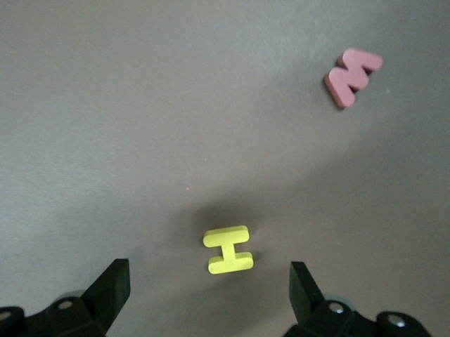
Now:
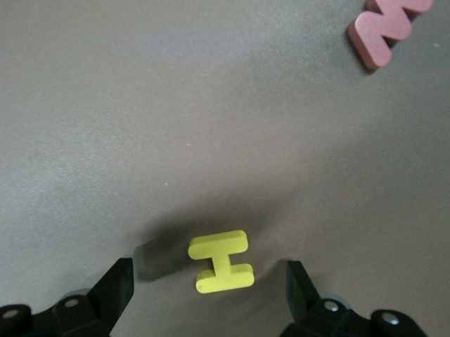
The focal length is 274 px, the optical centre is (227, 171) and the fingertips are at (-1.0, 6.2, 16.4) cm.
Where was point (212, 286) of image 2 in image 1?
[221, 268]
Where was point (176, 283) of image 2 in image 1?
[193, 264]
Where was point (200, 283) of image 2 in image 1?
[211, 266]
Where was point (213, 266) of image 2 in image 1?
[222, 252]
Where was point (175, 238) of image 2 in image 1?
[193, 230]
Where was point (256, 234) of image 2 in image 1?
[256, 228]
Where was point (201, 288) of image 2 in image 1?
[212, 269]
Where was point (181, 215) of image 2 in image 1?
[198, 212]
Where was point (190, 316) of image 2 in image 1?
[203, 292]
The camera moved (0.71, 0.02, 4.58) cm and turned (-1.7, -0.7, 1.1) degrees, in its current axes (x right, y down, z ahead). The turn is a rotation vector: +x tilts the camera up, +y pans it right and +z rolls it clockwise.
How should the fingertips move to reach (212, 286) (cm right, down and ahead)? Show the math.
In image 1: (221, 268)
Lens distortion: small
Without the rotation = (221, 268) rotated by (1.7, 0.7, -1.1) degrees = (226, 259)
Shift in y = 259 - 286 = -27 px
Pixels from centre = 259 - 171 = 88 px
Depth = (focal length * move down - pixels from centre * move ahead) / shift = (274 * 0.02 - 88 * 4.58) / (-27) = (5.48 - 403.04) / (-27) = -397.56 / (-27) = 14.7 cm
Right of the camera = (x - centre x) * depth / focal length = (212 - 227) * 14.7 / 274 = -0.8 cm
Down from the camera = (y - centre y) * depth / focal length = (286 - 171) * 14.7 / 274 = 6.2 cm
Offset = (right, down, depth) - fingertips = (-0.8, 6.2, 14.7) - (-1.0, 6.2, 16.4) = (0.2, 0.0, -1.7) cm
Would closing now pinch that exact spot? yes
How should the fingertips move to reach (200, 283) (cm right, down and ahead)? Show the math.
In image 1: (211, 266)
Lens distortion: small
Without the rotation = (211, 266) rotated by (1.7, 0.7, -1.1) degrees = (216, 257)
Shift in y = 257 - 283 = -26 px
Pixels from centre = 257 - 171 = 86 px
Depth = (focal length * move down - pixels from centre * move ahead) / shift = (274 * 0.02 - 86 * 4.58) / (-26) = (5.48 - 393.88) / (-26) = -388.4 / (-26) = 14.9 cm
Right of the camera = (x - centre x) * depth / focal length = (200 - 227) * 14.9 / 274 = -1.5 cm
Down from the camera = (y - centre y) * depth / focal length = (283 - 171) * 14.9 / 274 = 6.1 cm
Offset = (right, down, depth) - fingertips = (-1.5, 6.1, 14.9) - (-1.0, 6.2, 16.4) = (-0.5, -0.1, -1.5) cm
Would closing now pinch that exact spot? yes
